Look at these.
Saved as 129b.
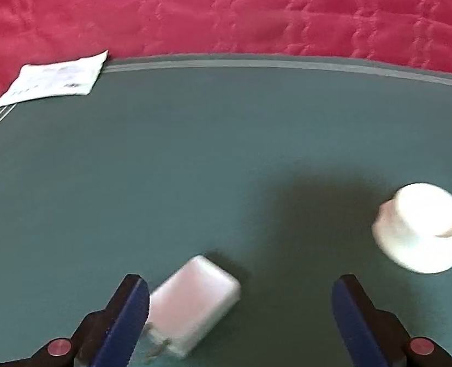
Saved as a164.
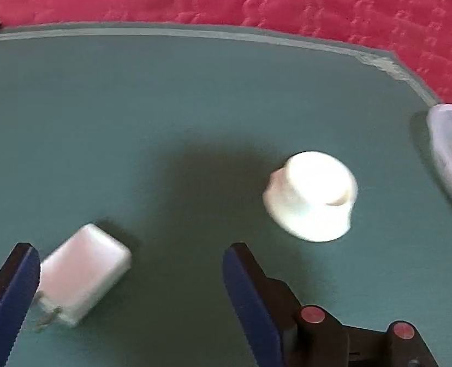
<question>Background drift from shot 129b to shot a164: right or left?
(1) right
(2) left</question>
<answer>(2)</answer>
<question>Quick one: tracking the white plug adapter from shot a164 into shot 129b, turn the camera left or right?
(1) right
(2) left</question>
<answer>(1)</answer>
